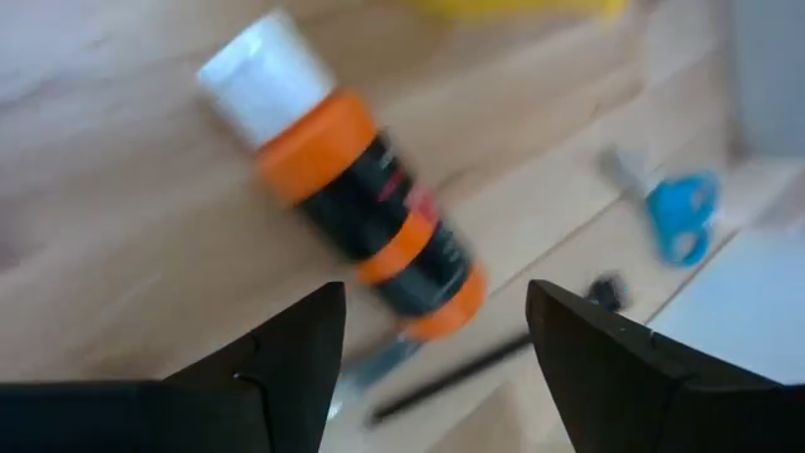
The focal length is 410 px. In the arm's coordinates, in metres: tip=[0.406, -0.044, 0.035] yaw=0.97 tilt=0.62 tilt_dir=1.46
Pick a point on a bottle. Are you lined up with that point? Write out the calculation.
Bottle: at (333, 171)
Spot straight below the gripper: (423, 295)
Error right in the image ≈ -0.027 m
Error up in the image ≈ 0.034 m
Image right, in the arm's axes = (cos(yaw), sin(yaw)) = (cos(0.97), sin(0.97)) = (0.565, 0.825)
Image up, in the arm's axes = (-sin(yaw), cos(yaw)) = (-0.825, 0.565)
Move = error right * image right + error up * image up = -0.027 * (0.565, 0.825) + 0.034 * (-0.825, 0.565) = (-0.043, -0.003) m
New position = tip + move = (0.406, -0.044) + (-0.043, -0.003) = (0.363, -0.047) m
Distance to move = sqrt((-0.043)^2 + (-0.003)^2) = 0.043 m
Lined up (within 0.02 m)? 0.043 >= 0.02, so no
